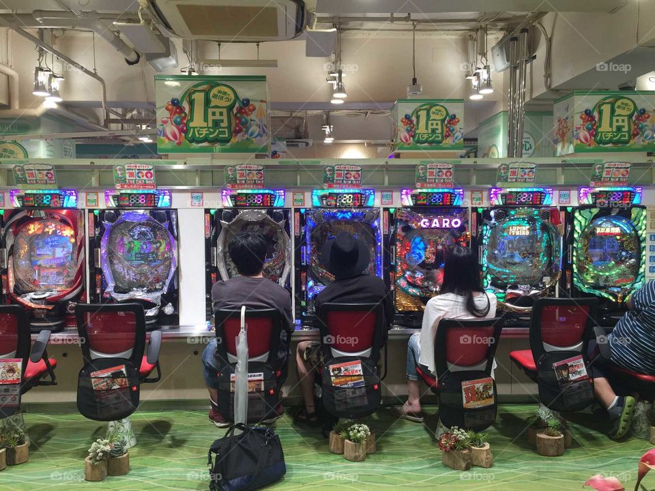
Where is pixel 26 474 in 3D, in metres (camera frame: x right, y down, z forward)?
(-1.73, 1.32, 2.90)

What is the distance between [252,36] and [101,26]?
3736 mm

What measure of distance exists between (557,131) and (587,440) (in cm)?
260

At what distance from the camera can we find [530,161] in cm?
400

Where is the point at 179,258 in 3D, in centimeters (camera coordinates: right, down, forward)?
(-115, 10, 391)

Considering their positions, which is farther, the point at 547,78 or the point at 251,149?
the point at 547,78

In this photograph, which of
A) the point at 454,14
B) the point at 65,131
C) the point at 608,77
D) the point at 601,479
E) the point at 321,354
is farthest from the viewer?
the point at 65,131

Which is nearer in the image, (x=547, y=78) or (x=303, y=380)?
(x=303, y=380)

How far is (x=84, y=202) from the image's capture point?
390 cm

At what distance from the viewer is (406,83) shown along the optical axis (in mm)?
8555

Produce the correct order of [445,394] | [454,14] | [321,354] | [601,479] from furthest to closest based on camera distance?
[454,14] > [321,354] > [445,394] > [601,479]

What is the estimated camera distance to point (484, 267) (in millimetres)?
3846

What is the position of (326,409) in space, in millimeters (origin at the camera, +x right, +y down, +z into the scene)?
(-6, 972, 2996)

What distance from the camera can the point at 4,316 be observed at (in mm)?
2963

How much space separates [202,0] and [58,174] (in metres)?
2.17

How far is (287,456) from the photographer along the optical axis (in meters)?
3.15

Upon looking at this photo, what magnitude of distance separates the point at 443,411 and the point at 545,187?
2.00 m

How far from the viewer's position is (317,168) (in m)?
4.08

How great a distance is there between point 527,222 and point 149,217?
112 inches

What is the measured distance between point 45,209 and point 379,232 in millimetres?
2472

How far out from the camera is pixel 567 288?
12.6ft

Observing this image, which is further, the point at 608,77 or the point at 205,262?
the point at 608,77

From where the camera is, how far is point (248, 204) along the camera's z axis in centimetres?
371
